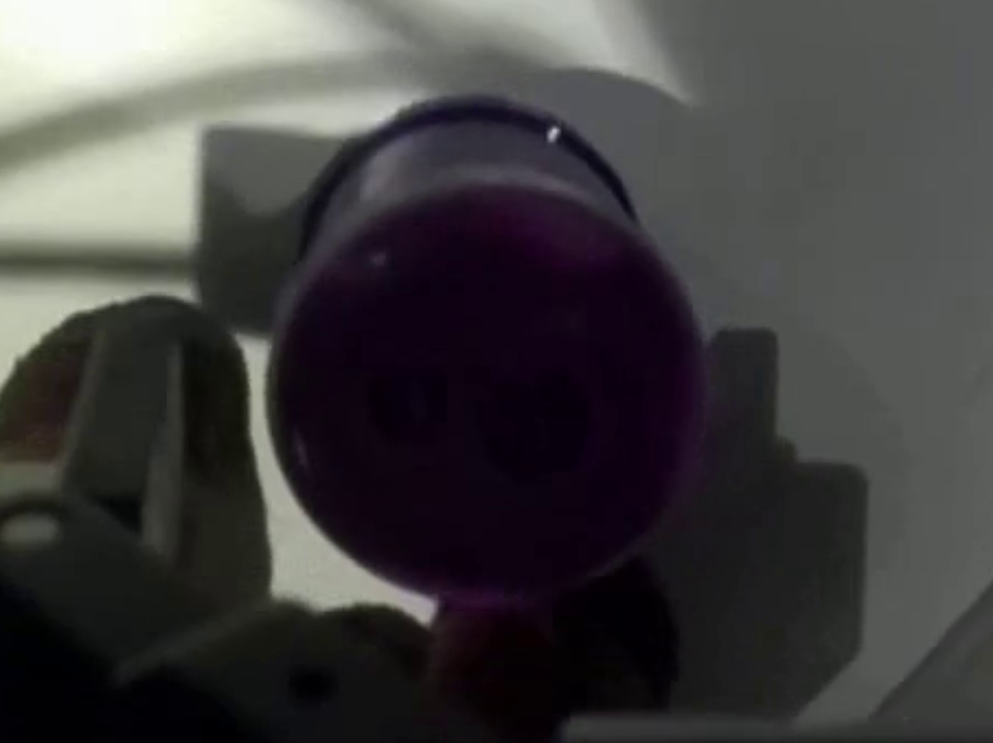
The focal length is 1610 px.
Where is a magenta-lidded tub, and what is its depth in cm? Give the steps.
Pixel: (487, 343)
Endpoints: (281, 298), (701, 410)
Apparent span = √((701 - 281)² + (410 - 298)²) = 435 px
Real span ≈ 4.3 cm
Distance from the camera = focal length · real span / apparent span = 1610 · 4.3 / 435 = 15.9 cm
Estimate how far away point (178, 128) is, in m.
0.216
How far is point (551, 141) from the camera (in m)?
0.201
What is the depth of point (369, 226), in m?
0.160
